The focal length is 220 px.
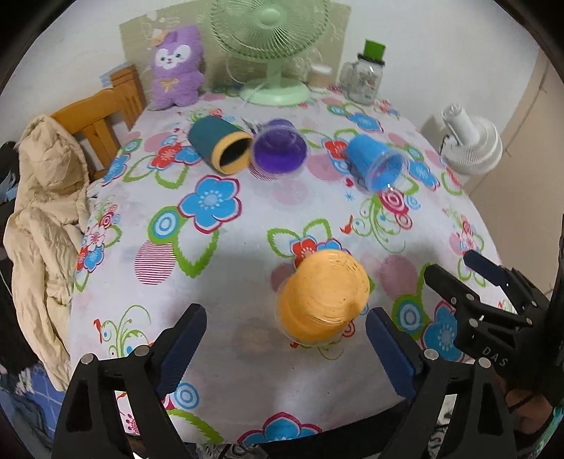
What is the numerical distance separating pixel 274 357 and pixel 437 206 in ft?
1.111

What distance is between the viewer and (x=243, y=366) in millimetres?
179

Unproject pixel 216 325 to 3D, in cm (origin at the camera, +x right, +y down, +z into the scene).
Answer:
(-6.6, 7.7, 19.5)

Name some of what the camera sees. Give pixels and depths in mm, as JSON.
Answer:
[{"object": "orange plastic cup", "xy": [322, 294], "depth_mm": 135}, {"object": "blue plastic cup", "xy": [375, 164], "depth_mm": 241}, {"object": "flower-patterned tablecloth", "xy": [247, 218], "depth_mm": 256}, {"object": "translucent purple plastic cup", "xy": [278, 147], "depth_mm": 317}]

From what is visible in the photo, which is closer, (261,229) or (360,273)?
(360,273)

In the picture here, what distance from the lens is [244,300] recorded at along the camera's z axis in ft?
0.688

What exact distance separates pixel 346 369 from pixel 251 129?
1.290 feet

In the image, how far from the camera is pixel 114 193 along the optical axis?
26.5 cm

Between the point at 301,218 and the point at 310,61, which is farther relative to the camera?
the point at 310,61

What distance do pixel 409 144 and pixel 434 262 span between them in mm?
291

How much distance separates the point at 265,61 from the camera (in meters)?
0.302

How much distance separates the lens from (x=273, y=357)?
185 millimetres

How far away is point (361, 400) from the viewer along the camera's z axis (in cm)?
16.5

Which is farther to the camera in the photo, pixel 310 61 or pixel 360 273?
pixel 310 61

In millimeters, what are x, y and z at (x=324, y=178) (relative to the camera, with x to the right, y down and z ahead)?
(58, -98, 298)

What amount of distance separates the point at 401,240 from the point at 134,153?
0.479m

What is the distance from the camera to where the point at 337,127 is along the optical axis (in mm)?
373

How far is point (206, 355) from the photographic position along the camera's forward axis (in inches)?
7.08
